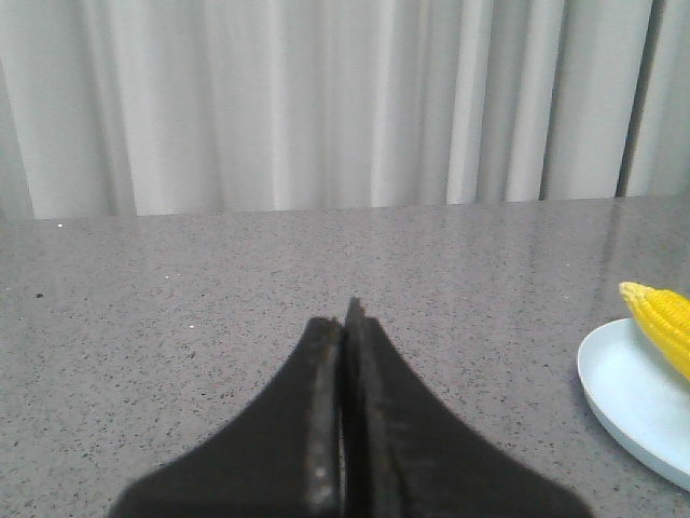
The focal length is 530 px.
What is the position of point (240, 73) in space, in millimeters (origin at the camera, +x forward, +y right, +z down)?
(659, -130, -200)

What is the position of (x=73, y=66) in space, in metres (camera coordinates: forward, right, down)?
(0.641, -0.327, -0.202)

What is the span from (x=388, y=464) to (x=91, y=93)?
2.304ft

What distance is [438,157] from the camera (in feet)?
2.387

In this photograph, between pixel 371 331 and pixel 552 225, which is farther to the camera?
pixel 552 225

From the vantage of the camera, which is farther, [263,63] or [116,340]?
[263,63]

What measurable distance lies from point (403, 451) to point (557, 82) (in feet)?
2.425

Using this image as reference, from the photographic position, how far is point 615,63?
695 mm

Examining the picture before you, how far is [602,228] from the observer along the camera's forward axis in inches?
25.70

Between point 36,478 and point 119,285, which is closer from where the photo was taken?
point 36,478

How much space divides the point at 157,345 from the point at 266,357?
0.091 m

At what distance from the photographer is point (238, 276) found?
1.756 ft

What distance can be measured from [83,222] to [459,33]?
0.528 m

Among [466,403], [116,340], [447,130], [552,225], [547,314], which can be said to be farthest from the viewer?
[447,130]

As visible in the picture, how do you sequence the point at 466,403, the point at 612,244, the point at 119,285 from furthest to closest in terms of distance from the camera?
the point at 612,244
the point at 119,285
the point at 466,403

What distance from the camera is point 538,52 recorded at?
67.6 centimetres

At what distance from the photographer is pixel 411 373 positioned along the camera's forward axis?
9.2 cm

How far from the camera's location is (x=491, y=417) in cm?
35.1

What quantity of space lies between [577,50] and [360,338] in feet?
2.335

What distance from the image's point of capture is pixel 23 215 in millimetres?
693

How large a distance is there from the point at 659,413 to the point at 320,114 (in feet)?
1.627

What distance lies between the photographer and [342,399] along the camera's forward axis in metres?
0.106

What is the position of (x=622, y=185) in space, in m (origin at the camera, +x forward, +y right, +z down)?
(0.777, 0.403, -0.073)
